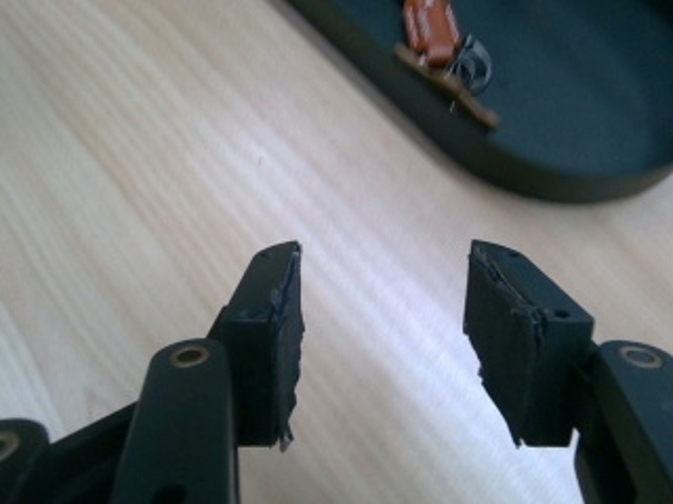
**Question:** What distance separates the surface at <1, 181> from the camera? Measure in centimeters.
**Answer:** Roughly 21.7 cm.

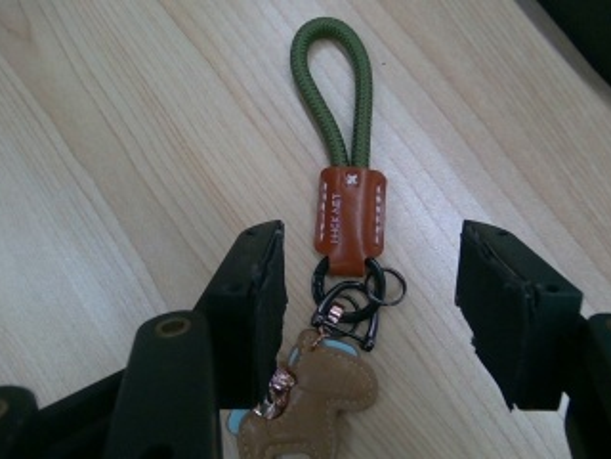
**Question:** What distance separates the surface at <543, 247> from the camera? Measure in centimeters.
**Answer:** Roughly 15.4 cm.

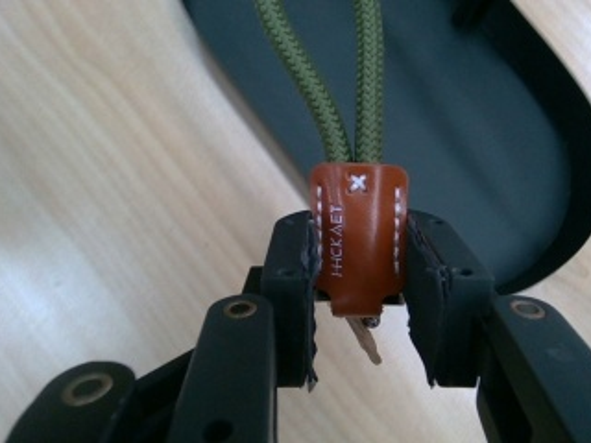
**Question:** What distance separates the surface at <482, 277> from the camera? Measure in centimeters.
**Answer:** Roughly 7.2 cm.

